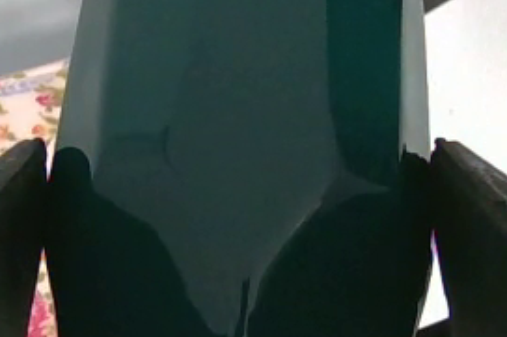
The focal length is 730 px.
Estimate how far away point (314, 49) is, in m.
0.132
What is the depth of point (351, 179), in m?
0.120
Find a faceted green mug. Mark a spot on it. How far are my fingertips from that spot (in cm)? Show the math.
Where the fingertips would meet: pixel (245, 159), depth: about 14.9 cm
Faceted green mug: pixel (237, 244), depth: about 11.3 cm
Ahead = object depth - fingertip depth = 11.3 - 14.9 = -3.6 cm
Right of the fingertips: about -0.1 cm
Down from the fingertips: about 0.9 cm
Distance = sqrt(ahead^2 + right^2 + down^2) = sqrt((-3.6)^2 + (-0.1)^2 + 0.9^2) = 3.7 cm
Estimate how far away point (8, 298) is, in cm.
11.5
